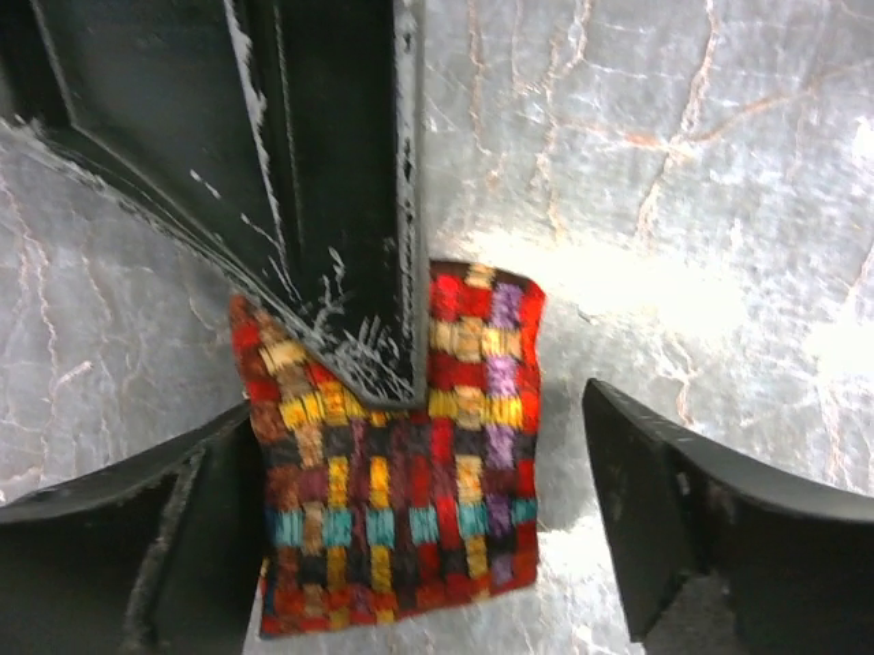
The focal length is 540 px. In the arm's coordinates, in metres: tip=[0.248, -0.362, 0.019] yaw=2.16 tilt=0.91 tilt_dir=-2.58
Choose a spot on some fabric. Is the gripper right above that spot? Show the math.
Fabric: pixel (402, 515)
Going straight down, the gripper lands at: (439, 396)
Error right in the picture ≈ -0.008 m
Error up in the picture ≈ -0.020 m
Picture right, in the arm's axes = (cos(yaw), sin(yaw)) = (cos(2.16), sin(2.16)) = (-0.556, 0.831)
Picture up, in the arm's axes = (-sin(yaw), cos(yaw)) = (-0.831, -0.556)
Move = error right × picture right + error up × picture up = -0.008 × (-0.556, 0.831) + (-0.020) × (-0.831, -0.556) = (0.021, 0.004) m
Target = tip + move = (0.248, -0.362) + (0.021, 0.004) = (0.269, -0.358) m
Length of the move = √(0.021² + 0.004²) = 0.021 m
Lined up (within 0.02 m)? 0.021 ≥ 0.02, so no
